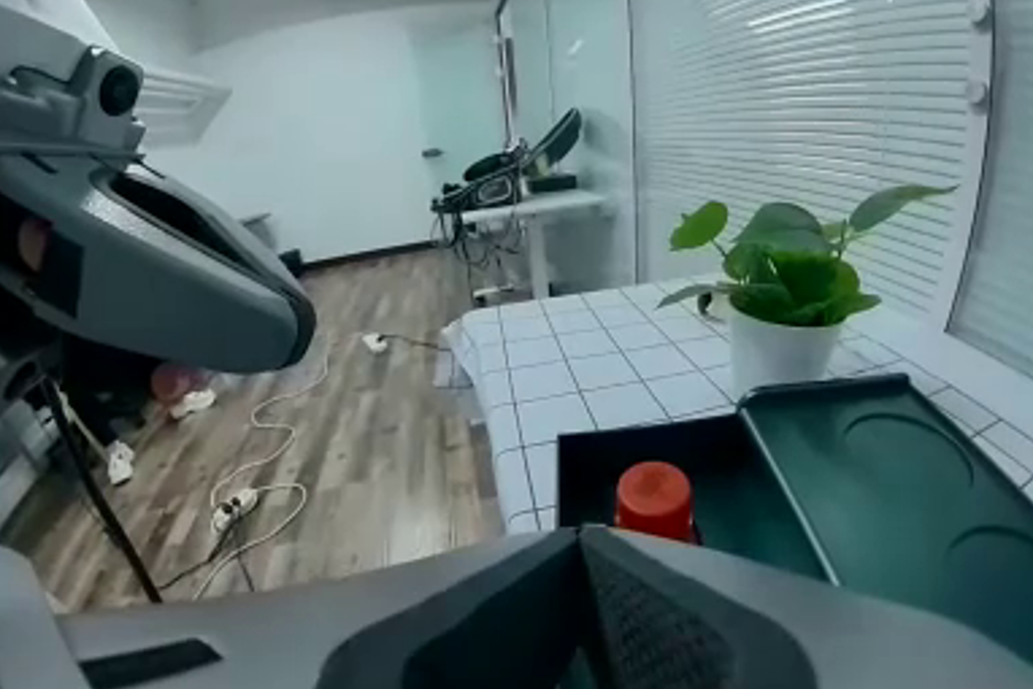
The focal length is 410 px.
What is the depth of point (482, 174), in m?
1.816
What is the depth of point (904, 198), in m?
0.232
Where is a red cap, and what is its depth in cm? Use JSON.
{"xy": [650, 493], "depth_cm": 15.2}
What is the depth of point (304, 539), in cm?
109.6
